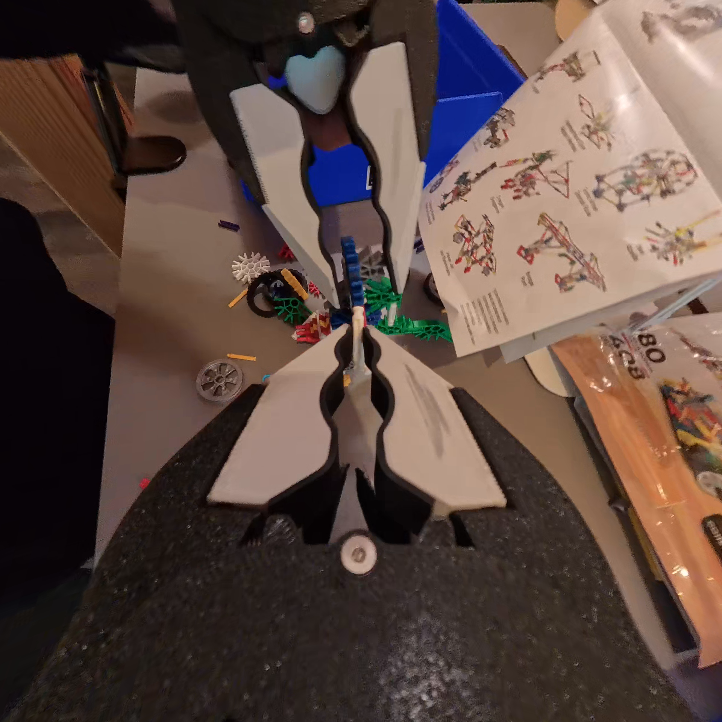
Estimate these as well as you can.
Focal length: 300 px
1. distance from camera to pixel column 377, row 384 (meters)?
About 0.108 m.
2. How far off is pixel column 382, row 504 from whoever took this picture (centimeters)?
About 8.0 cm.
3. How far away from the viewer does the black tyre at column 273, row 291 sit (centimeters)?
About 30.2 cm.
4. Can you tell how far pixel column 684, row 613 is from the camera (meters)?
About 0.201 m.
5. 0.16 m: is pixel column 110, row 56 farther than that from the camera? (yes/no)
Yes.
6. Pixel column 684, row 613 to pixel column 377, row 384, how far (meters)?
About 0.278 m.
